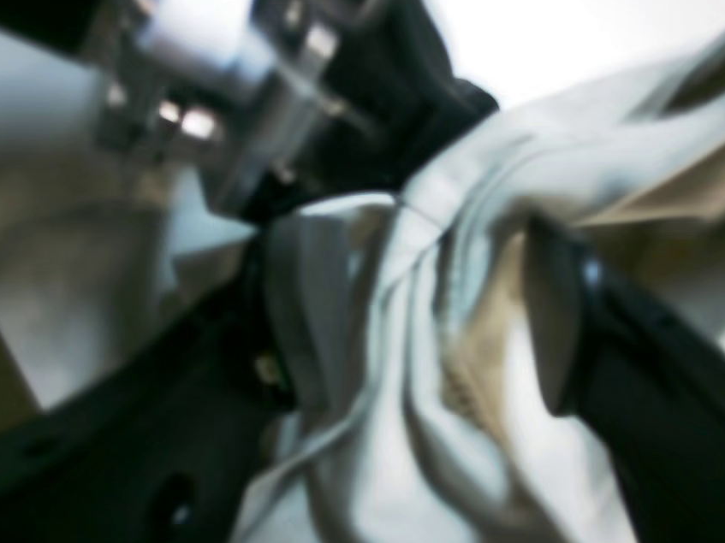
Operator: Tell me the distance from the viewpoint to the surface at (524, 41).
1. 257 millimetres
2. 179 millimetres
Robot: 2.
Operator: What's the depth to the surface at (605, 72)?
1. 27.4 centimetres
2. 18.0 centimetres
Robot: 2.
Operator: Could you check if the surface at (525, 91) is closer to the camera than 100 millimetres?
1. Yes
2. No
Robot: 2.
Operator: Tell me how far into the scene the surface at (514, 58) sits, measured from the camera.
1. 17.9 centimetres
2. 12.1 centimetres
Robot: 1.
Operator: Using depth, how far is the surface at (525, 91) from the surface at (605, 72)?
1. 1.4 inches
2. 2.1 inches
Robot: 1.
